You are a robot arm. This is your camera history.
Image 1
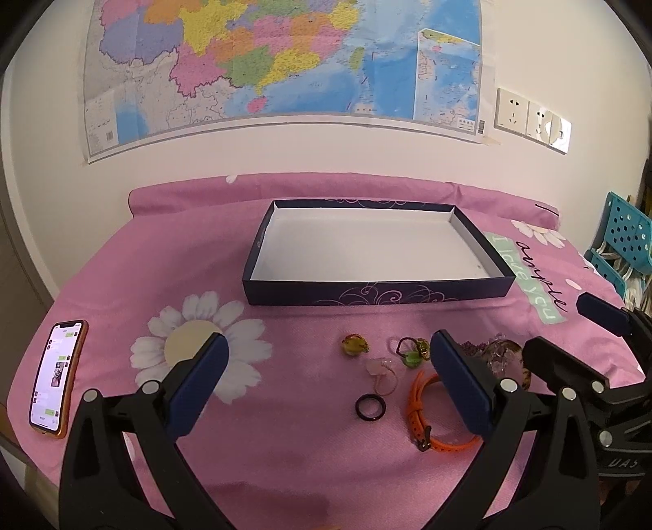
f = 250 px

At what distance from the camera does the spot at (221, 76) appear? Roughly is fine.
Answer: 33 cm.
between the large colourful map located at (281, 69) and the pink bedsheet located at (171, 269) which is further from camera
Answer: The large colourful map.
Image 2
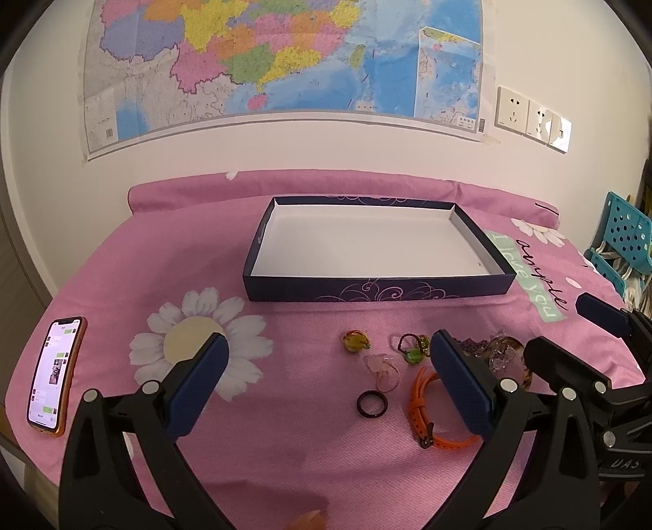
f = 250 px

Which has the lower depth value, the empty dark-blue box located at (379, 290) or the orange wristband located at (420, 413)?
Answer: The orange wristband.
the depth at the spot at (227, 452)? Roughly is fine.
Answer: 12 cm.
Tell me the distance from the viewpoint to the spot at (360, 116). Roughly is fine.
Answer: 38 cm.
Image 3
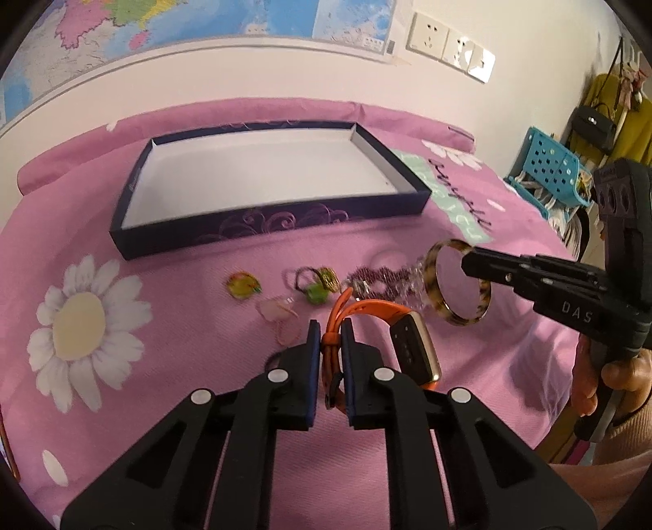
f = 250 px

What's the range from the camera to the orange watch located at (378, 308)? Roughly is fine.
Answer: 14 cm.
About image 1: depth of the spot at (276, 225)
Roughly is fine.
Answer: 35 cm.
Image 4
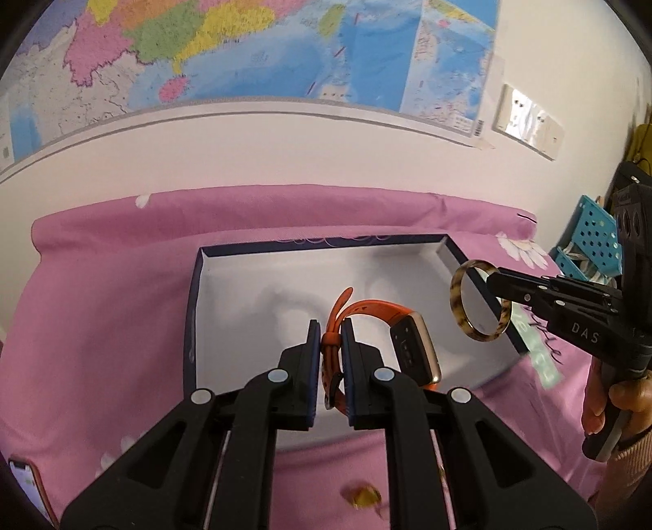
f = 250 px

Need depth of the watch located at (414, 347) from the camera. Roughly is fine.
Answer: 12 cm.
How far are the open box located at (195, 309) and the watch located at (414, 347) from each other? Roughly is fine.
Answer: 17 cm.
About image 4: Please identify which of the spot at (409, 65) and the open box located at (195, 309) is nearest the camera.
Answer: The open box located at (195, 309).
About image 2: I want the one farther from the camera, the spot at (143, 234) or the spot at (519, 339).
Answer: The spot at (143, 234).
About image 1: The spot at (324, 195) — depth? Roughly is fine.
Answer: 44 cm.
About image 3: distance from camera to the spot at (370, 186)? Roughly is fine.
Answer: 28 cm.
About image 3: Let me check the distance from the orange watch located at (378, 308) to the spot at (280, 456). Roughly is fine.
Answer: 10 cm.
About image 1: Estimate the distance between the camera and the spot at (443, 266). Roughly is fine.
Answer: 29 cm.
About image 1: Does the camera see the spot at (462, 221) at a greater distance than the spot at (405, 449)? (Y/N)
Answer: Y.
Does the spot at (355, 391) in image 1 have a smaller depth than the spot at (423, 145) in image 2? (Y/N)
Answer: Y.
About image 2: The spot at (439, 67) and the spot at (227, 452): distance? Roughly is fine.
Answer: 58 cm.
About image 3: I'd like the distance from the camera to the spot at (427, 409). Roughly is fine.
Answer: 6 cm.
